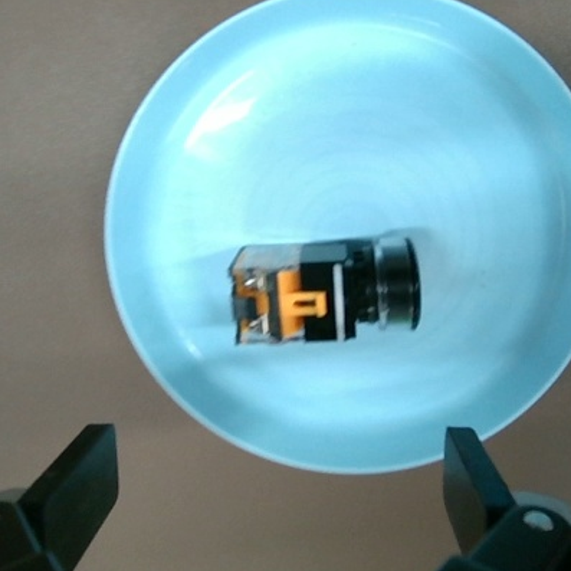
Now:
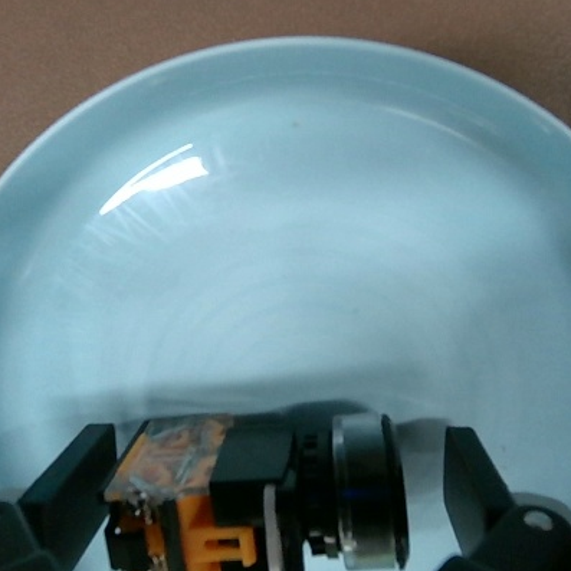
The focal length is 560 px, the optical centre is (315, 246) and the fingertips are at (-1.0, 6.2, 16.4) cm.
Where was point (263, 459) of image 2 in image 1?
[332, 251]
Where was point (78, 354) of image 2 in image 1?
[198, 198]
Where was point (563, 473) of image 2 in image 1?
[520, 290]
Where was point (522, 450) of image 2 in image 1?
[495, 275]
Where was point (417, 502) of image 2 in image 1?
[426, 297]
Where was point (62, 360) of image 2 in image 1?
[188, 202]
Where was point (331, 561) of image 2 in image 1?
[371, 325]
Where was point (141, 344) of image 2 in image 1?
[242, 192]
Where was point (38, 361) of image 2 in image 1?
[171, 202]
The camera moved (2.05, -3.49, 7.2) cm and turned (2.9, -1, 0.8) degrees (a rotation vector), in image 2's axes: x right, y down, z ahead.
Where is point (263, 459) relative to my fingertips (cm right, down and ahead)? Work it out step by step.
Match in image 1: (332, 251)
Lens distortion: small
Corrected for the turn = (332, 251) rotated by (-2.9, 1, -0.8) degrees = (342, 279)
Disparity in y = 279 - 459 = -180 px
Pixels from centre = 279 - 246 = 33 px
Depth = (focal length * move down - pixels from centre * move ahead) / disparity = (560 * (-3.49) - 33 * 7.2) / (-180) = (-1954.4 - 237.6) / (-180) = -2192 / (-180) = 12.2 cm
Right of the camera = (x - centre x) * depth / focal length = (263 - 315) * 12.2 / 560 = -1.1 cm
Down from the camera = (y - centre y) * depth / focal length = (459 - 246) * 12.2 / 560 = 4.6 cm
From the fingertips = (right, down, depth) - fingertips = (-1.1, 4.6, 12.2) - (-1.0, 6.2, 16.4) = (-0.1, -1.6, -4.2) cm
Is that point where the fingertips would close? no
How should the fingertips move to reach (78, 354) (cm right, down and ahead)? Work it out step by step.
Match in image 1: (198, 198)
Lens distortion: small
Corrected for the turn = (198, 198) rotated by (-2.9, 1, -0.8) degrees = (208, 228)
Disparity in x = 208 - 78 = 130 px
Pixels from centre = 208 - 315 = -107 px
Depth = (focal length * move right - pixels from centre * move ahead) / disparity = (560 * 2.05 - (-107) * 7.2) / 130 = (1148 - (-770.4)) / 130 = 1918.4 / 130 = 14.8 cm
Right of the camera = (x - centre x) * depth / focal length = (78 - 315) * 14.8 / 560 = -6.3 cm
Down from the camera = (y - centre y) * depth / focal length = (354 - 246) * 14.8 / 560 = 2.9 cm
From the fingertips = (right, down, depth) - fingertips = (-6.3, 2.9, 14.8) - (-1.0, 6.2, 16.4) = (-5.3, -3.3, -1.6) cm
Is that point where the fingertips would close? no
